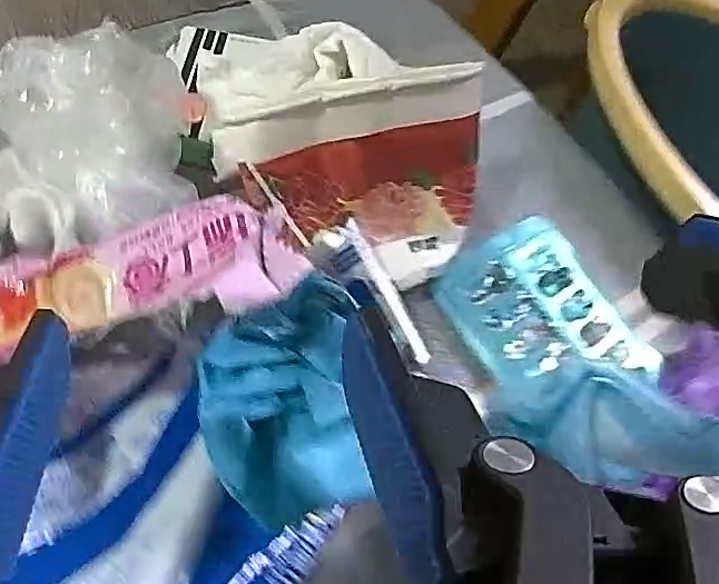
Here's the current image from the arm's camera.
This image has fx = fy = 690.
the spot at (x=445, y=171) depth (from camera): 25.3 cm
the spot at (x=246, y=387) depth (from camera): 18.1 cm
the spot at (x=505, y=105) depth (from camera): 33.6 cm
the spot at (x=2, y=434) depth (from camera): 7.7 cm
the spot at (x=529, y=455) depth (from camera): 8.7 cm
